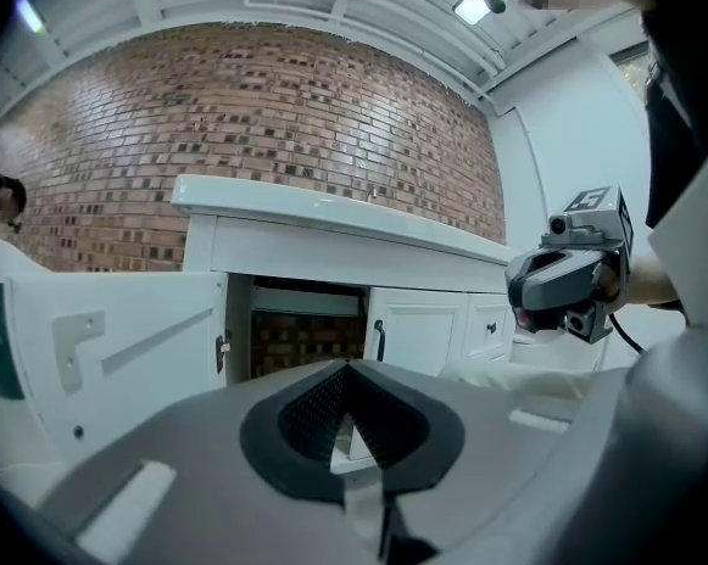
[INFO] farther item, the spot at pixel (490, 175) vs the spot at pixel (215, 168): spot at pixel (490, 175)
[INFO] lens-to-spot at pixel (258, 353) distance (mm): 721
[INFO] the spot at pixel (449, 146) depth estimate (mm): 1048
[INFO] lens-to-spot at pixel (308, 341) distance (mm): 802
[INFO] the spot at pixel (283, 358) range from camera (mm): 765
[INFO] the spot at pixel (321, 323) depth value (mm): 816
[INFO] line length the spot at pixel (490, 175) to the spot at pixel (321, 323) (mm): 1774
